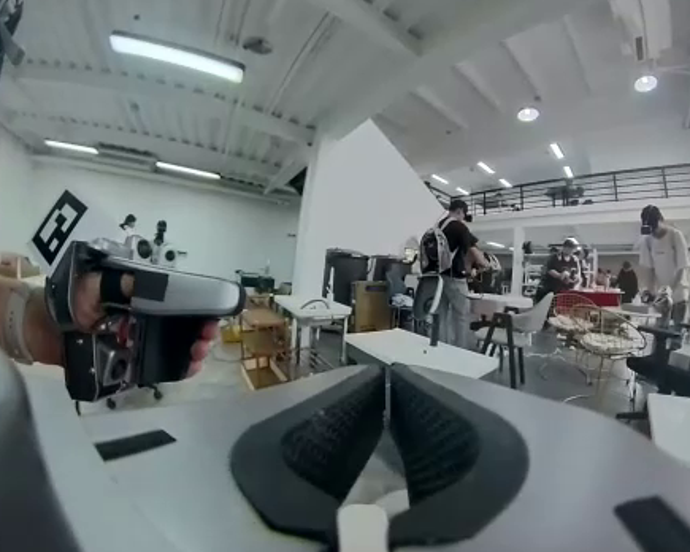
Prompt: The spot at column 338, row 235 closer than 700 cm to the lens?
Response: Yes.

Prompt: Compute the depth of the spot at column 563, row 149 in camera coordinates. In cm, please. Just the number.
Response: 401.0

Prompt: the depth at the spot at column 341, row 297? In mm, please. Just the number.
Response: 3078

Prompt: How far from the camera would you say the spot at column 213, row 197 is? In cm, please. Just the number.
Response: 443.3

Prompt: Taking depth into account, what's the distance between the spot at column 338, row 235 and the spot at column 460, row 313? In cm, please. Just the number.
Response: 183.9

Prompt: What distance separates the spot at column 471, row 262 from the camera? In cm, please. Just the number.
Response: 203.0

